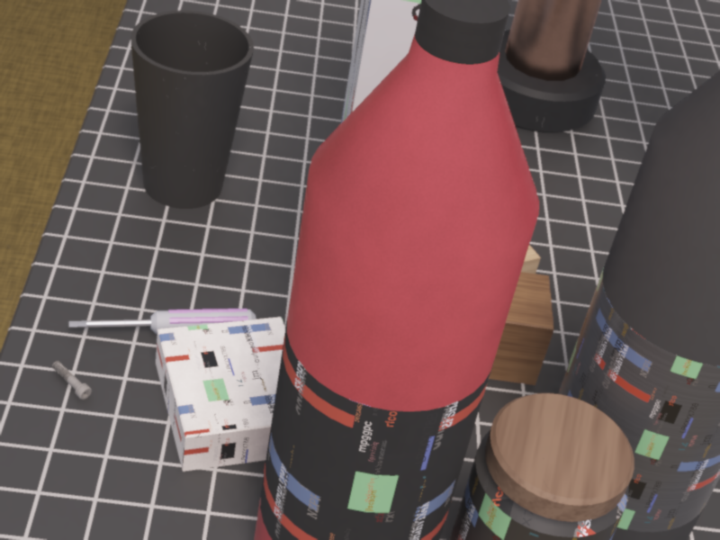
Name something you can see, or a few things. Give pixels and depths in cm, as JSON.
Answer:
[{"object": "bolt", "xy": [72, 381], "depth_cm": 67.7}, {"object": "cup", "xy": [188, 102], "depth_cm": 74.8}]

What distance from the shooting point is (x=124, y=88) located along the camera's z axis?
0.906 m

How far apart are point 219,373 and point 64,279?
0.449ft

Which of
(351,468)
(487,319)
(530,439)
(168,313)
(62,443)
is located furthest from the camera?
(168,313)

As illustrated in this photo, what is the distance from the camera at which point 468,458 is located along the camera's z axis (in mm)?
685

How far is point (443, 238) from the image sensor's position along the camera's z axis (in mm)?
438

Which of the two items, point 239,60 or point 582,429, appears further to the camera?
point 239,60

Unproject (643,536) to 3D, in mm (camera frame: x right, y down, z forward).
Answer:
(139, 131, 614)

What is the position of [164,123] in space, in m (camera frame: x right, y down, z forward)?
(-0.119, -0.089, 0.763)

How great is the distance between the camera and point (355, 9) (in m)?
1.044

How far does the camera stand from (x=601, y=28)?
108.2 centimetres

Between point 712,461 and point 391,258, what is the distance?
0.230m

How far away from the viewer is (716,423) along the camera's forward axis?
56.3 centimetres

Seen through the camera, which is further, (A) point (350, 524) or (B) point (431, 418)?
(A) point (350, 524)

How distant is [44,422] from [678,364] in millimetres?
328

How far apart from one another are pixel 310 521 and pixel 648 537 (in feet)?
0.587

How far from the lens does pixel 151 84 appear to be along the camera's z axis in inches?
29.39

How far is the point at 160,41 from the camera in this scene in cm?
78.8
